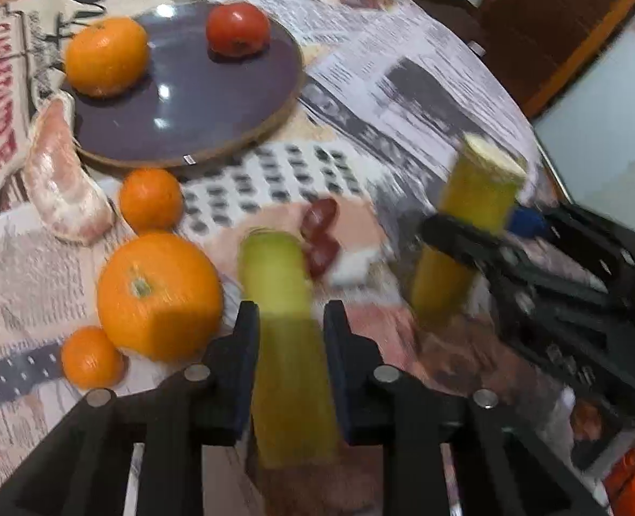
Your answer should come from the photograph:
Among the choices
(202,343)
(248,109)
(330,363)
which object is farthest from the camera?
(248,109)

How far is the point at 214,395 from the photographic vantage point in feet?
0.247

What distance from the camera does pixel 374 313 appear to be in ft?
0.627

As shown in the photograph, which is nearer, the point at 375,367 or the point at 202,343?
the point at 375,367

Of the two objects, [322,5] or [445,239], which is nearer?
[445,239]

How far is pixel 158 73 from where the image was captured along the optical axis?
0.207 metres

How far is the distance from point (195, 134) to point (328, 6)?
24.7 cm

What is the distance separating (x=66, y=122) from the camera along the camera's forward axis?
0.149m

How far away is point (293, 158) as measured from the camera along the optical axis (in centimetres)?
20.9

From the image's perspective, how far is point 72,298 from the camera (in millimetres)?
148

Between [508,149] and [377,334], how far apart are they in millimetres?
239

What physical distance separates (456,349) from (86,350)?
0.212m

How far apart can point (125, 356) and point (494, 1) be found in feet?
7.785

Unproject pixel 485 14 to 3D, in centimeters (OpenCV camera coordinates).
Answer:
(113.0, -151.4, 147.9)

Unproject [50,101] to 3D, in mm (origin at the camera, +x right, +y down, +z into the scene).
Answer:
(-178, -101, 147)

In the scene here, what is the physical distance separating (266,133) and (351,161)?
2.50 inches

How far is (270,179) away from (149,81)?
131 mm

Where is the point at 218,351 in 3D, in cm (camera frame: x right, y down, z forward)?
(-2.9, 2.8, 9.1)

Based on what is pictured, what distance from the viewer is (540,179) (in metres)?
0.290

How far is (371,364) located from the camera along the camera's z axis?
9.0cm

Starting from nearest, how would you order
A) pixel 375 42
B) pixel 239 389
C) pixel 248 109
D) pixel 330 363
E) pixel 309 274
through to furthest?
1. pixel 239 389
2. pixel 330 363
3. pixel 309 274
4. pixel 248 109
5. pixel 375 42

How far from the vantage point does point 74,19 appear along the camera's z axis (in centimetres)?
22.1

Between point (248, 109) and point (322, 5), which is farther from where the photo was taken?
point (322, 5)
